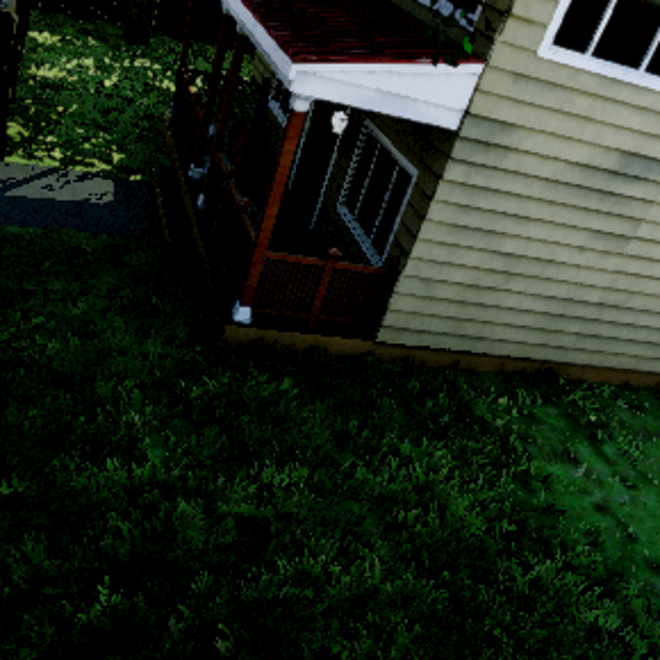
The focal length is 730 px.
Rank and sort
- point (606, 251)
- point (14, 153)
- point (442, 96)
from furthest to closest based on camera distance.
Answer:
point (14, 153) → point (606, 251) → point (442, 96)

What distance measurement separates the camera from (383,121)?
32.8 feet

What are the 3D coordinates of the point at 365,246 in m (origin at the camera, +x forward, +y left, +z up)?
(10.07, -0.46, 1.09)

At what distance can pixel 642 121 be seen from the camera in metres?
8.80

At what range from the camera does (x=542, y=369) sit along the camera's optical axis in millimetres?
10717

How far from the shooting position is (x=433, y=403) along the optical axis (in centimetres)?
925

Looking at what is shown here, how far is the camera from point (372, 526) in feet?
22.7

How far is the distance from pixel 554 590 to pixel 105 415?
463 centimetres

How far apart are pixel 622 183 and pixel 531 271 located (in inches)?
57.9

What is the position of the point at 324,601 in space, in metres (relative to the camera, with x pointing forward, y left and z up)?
(5.98, 0.05, -2.30)

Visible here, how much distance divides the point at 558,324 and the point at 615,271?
0.99m

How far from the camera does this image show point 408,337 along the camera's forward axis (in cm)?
965

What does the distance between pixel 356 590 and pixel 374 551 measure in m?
0.51

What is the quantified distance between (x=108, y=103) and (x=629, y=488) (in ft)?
40.8

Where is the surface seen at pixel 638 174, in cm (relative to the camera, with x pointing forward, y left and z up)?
(919, -372, 185)

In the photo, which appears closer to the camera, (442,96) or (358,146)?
(442,96)

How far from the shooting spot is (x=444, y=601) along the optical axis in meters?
6.23

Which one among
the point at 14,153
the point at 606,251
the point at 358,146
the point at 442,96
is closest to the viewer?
the point at 442,96

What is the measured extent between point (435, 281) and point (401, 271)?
1.64 ft

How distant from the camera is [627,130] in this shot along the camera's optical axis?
8811mm

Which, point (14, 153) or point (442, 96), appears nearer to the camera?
point (442, 96)

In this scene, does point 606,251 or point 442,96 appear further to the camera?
point 606,251

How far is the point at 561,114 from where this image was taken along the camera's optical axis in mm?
8443
